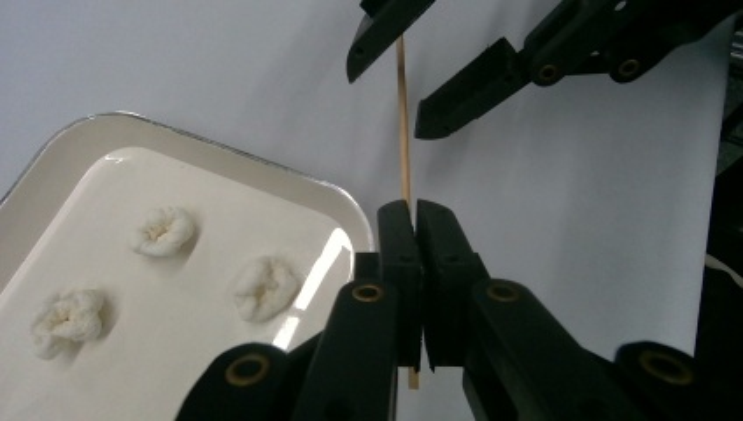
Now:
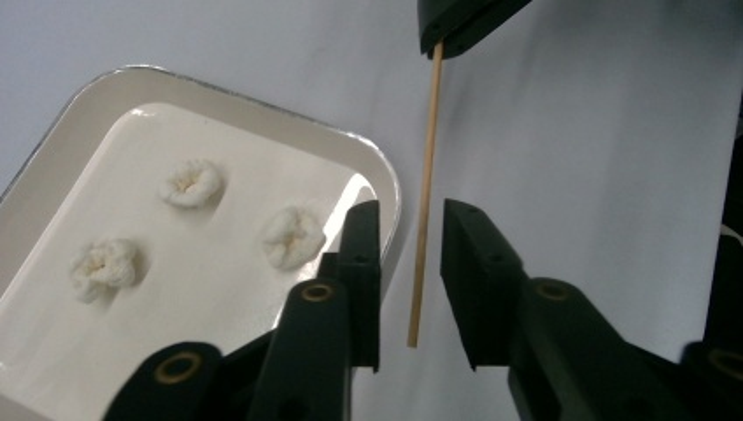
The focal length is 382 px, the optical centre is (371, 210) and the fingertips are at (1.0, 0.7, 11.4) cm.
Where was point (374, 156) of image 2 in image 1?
[347, 205]
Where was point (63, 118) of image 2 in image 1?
[34, 165]
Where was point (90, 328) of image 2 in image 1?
[50, 387]
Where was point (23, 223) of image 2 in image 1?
out of view
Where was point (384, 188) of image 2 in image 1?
[358, 237]
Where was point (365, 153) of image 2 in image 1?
[339, 202]
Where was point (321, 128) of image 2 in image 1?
[296, 177]
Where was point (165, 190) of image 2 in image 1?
[136, 239]
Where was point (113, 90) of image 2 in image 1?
[87, 136]
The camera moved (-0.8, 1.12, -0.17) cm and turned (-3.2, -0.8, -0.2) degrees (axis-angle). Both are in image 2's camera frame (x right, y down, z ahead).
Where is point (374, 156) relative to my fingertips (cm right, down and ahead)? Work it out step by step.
Same point in image 1: (347, 205)
Lens distortion: small
Without the rotation = (347, 205) rotated by (3.2, 0.8, 0.2) degrees = (352, 184)
Disparity in y = 184 - 156 = 28 px
Pixels from centre = 184 - 210 = -26 px
Depth = (focal length × move down - pixels from centre × move ahead) / disparity = (382 × 1.12 - (-26) × (-0.17)) / 28 = (427.84 - 4.42) / 28 = 423.42 / 28 = 15.1 cm
Right of the camera = (x - centre x) × depth / focal length = (374 - 371) × 15.1 / 382 = 0.1 cm
Down from the camera = (y - centre y) × depth / focal length = (156 - 210) × 15.1 / 382 = -2.1 cm
From the fingertips = (right, down, depth) - fingertips = (0.1, -2.1, 15.1) - (1.0, 0.7, 11.4) = (-0.9, -2.8, 3.7) cm
Would closing now pinch that exact spot? no
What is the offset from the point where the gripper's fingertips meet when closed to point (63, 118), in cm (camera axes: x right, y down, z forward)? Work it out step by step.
Same point in image 1: (34, 165)
Lens distortion: small
Without the rotation = (34, 165) rotated by (3.2, 0.8, 0.2) degrees = (41, 143)
Disparity in y = 143 - 118 = 25 px
Pixels from centre = 143 - 210 = -67 px
Depth = (focal length × move down - pixels from centre × move ahead) / disparity = (382 × 1.12 - (-67) × (-0.17)) / 25 = (427.84 - 11.39) / 25 = 416.45 / 25 = 16.7 cm
Right of the camera ≈ -13.6 cm
Down from the camera ≈ -4.1 cm
From the fingertips = (right, down, depth) - fingertips = (-13.6, -4.1, 16.7) - (1.0, 0.7, 11.4) = (-14.6, -4.8, 5.3) cm
Would closing now pinch that exact spot? no
